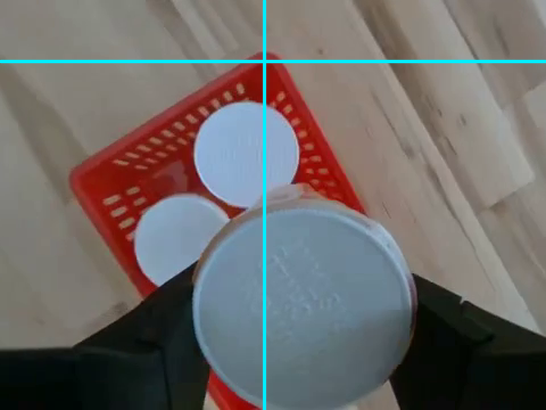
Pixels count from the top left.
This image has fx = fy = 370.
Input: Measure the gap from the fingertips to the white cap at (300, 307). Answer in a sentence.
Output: It's 34 millimetres.
